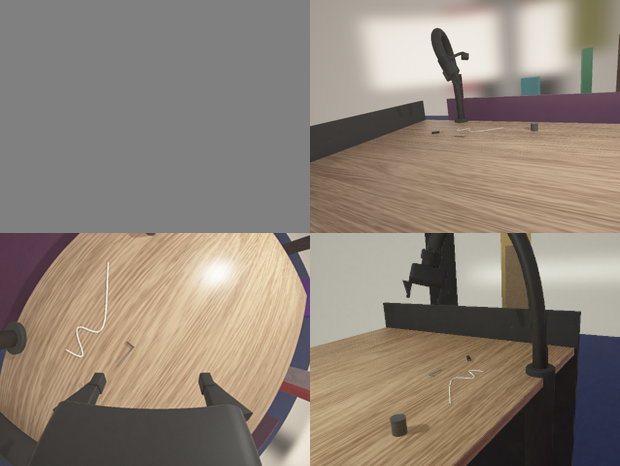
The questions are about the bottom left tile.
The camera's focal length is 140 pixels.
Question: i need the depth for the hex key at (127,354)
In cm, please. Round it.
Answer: 35 cm.

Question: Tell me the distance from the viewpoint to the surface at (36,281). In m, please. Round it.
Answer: 0.56 m.

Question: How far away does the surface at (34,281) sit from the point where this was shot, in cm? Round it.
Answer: 55 cm.

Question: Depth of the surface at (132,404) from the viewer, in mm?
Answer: 375 mm.

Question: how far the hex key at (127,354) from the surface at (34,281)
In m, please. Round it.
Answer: 0.75 m.

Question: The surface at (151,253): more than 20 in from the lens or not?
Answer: Nope.

